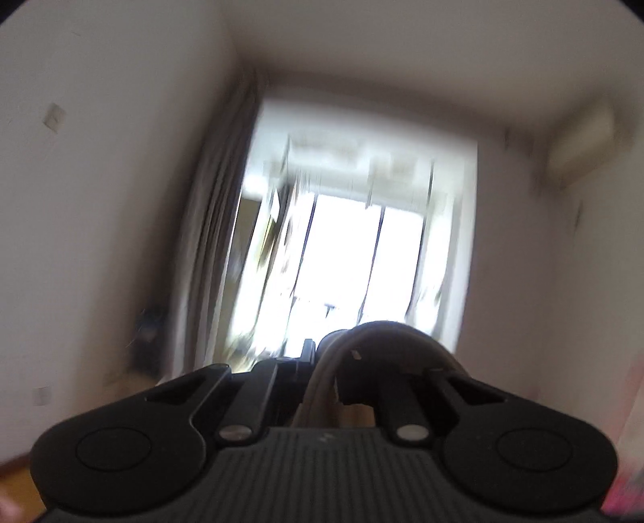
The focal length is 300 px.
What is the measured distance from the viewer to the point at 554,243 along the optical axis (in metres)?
1.747

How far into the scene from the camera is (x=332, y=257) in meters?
3.710

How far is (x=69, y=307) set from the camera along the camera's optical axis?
1.014 meters

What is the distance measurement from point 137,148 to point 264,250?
1.651 meters

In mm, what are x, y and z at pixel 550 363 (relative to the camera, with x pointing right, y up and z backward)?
(1508, -562, -1540)

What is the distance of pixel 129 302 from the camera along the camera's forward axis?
1474 millimetres

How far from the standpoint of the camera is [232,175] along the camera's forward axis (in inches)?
74.29

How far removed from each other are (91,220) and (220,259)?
89.6cm

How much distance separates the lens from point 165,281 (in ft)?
5.710

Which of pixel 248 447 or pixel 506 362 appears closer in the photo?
pixel 248 447

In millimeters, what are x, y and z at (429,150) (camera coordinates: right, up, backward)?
(842, 1024, -2157)

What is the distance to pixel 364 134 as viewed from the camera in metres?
2.216

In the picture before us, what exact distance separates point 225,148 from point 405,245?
2.540m

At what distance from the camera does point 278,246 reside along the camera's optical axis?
2.930m

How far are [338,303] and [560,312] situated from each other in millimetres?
2490

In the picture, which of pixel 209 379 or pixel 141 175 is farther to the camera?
pixel 141 175

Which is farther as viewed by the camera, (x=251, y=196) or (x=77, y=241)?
(x=251, y=196)

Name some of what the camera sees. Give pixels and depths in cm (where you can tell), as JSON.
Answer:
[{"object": "grey curtain", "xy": [217, 225], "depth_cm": 182.7}, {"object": "bright window", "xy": [363, 241]}, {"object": "air conditioner", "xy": [579, 149]}]
